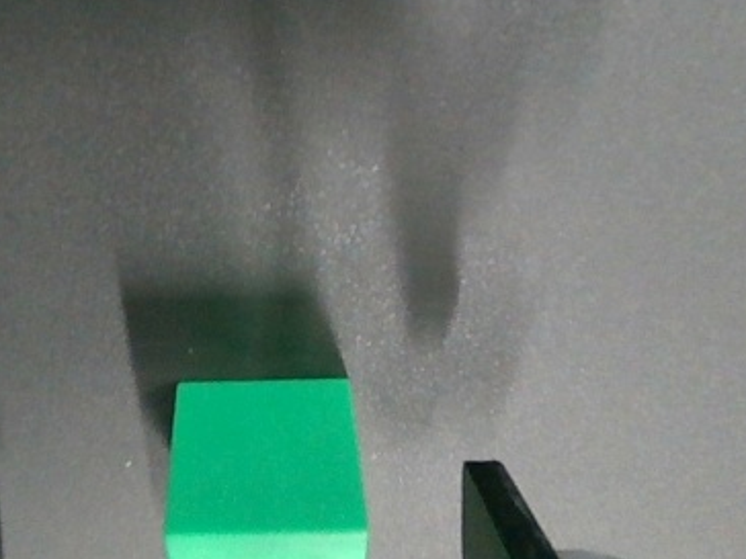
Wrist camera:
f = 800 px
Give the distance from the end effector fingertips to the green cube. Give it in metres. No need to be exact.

0.03m

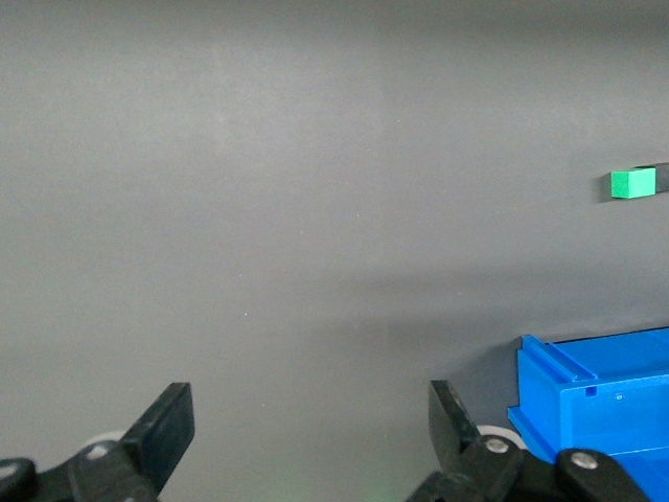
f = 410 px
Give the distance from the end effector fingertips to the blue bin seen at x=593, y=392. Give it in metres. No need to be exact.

0.43m

